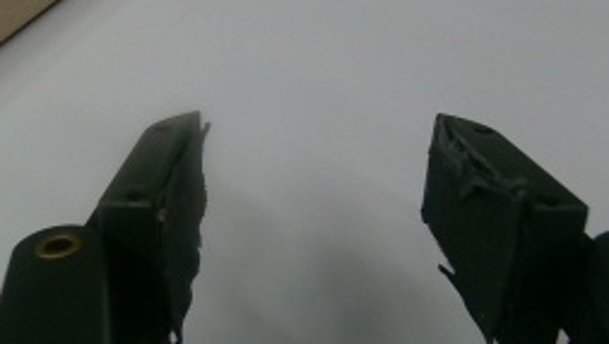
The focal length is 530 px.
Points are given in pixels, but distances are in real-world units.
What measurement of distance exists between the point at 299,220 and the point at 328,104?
4.9 centimetres

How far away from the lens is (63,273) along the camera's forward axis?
63mm

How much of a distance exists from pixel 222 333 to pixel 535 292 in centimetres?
9.1

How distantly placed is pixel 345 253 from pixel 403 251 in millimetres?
18

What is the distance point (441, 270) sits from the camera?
0.505 ft

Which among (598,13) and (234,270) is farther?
(598,13)

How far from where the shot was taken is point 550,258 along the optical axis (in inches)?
2.95

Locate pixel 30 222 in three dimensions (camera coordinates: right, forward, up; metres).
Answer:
(-0.084, 0.155, -0.016)

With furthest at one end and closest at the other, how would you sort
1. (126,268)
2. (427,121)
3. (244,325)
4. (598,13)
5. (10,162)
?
(598,13), (427,121), (10,162), (244,325), (126,268)

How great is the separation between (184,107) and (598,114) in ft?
0.50

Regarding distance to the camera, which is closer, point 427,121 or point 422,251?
point 422,251

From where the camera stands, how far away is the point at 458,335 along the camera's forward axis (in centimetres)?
15.1

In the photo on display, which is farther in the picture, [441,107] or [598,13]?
[598,13]

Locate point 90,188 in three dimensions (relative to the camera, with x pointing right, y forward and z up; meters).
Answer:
(-0.069, 0.163, -0.005)

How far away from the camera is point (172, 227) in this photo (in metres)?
0.08

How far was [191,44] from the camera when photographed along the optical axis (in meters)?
0.20

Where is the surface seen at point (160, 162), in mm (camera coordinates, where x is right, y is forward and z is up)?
(-23, 82, 2)

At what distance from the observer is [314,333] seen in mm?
147

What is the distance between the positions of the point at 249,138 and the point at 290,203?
0.094 ft

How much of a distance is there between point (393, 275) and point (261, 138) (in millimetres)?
63

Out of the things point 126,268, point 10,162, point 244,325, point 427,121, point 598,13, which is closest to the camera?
point 126,268

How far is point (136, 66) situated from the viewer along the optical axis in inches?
7.61

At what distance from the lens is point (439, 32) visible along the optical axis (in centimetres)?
21.9
